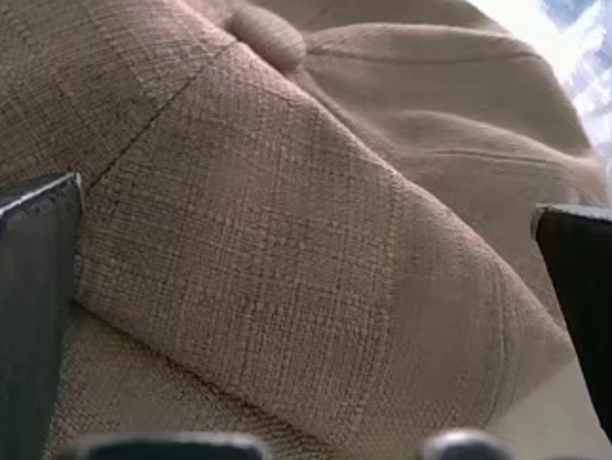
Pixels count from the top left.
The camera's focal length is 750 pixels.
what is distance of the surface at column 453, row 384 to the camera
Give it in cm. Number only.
11.8

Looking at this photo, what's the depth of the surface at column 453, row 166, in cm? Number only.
15.8

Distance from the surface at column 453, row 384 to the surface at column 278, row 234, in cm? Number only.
3.5

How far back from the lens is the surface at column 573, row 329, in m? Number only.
0.099

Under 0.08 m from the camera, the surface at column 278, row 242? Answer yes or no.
no

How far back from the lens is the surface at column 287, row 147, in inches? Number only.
4.9

